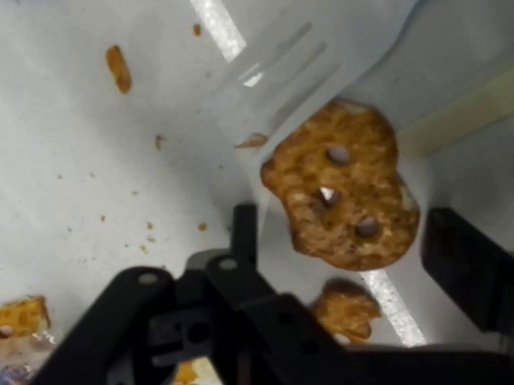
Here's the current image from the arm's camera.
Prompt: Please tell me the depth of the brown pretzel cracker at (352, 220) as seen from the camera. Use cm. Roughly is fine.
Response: Its depth is about 16 centimeters.

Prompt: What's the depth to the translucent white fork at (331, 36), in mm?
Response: Around 140 millimeters.

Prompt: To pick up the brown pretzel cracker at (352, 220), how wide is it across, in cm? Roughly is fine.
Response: I'd put it at 4 centimeters.

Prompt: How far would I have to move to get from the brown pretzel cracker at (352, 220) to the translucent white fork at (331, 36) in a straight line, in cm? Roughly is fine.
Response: It comes to 6 centimeters.

